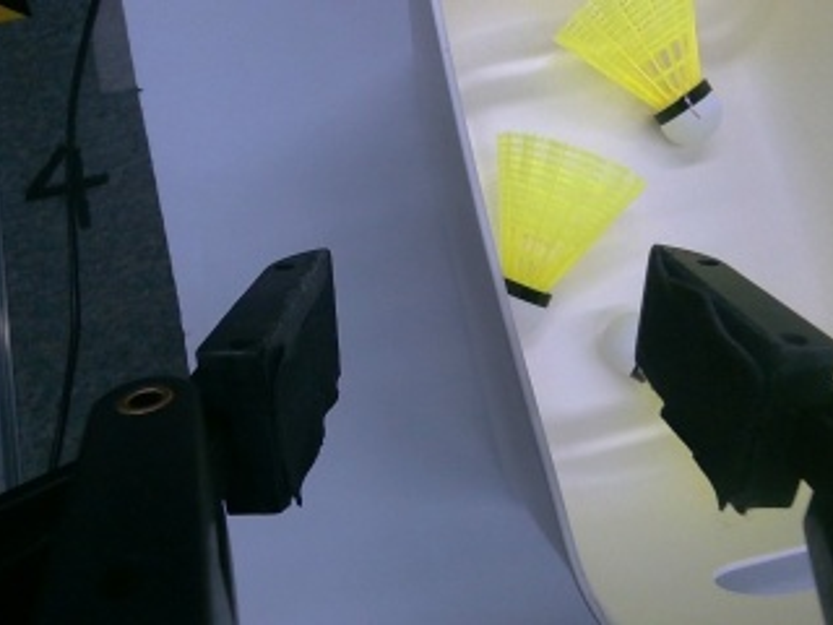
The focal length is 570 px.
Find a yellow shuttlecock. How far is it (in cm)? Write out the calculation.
Location: (566, 188)
Edges: (498, 171), (588, 246)
Size in the image = sqrt((588 - 498)^2 + (246 - 171)^2) = 117 px
True size ≈ 4.8 cm
Depth = focal length * true size / size in the image = 570 * 4.8 / 117 = 23.4 cm
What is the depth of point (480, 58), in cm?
27.5
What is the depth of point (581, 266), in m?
0.264
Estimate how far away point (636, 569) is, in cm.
24.5
